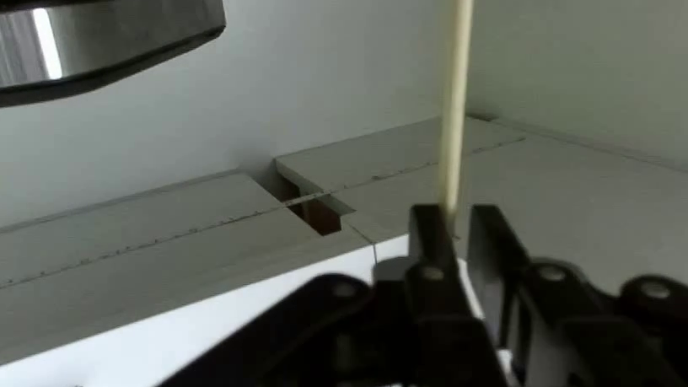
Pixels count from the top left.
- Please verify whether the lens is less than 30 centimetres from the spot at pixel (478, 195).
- no
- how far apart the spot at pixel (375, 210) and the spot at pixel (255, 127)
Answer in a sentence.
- It's about 25.2 centimetres.
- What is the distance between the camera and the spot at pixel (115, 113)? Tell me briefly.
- 69.5 centimetres or so.
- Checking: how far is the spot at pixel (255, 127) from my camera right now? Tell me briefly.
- About 77.3 centimetres.
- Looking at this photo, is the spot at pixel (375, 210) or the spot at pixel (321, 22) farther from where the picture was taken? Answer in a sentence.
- The spot at pixel (321, 22) is more distant.
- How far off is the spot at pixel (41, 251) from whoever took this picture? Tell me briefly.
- 59.6 centimetres.
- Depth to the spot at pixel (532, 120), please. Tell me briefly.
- About 78.4 centimetres.
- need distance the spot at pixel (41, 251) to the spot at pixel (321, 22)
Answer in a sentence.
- They're about 41.5 centimetres apart.
